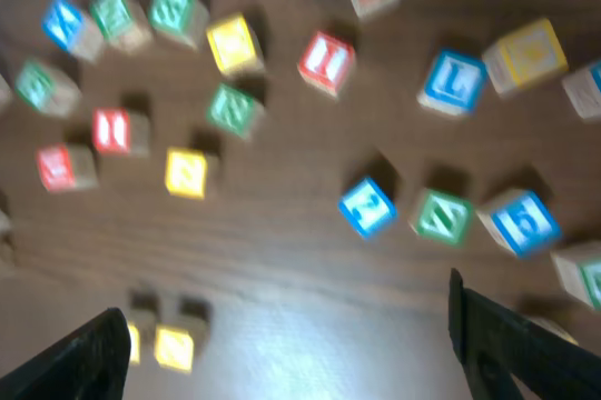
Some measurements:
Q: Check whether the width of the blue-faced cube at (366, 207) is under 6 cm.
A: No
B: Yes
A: B
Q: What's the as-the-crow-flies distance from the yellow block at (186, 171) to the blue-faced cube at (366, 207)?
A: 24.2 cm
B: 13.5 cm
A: B
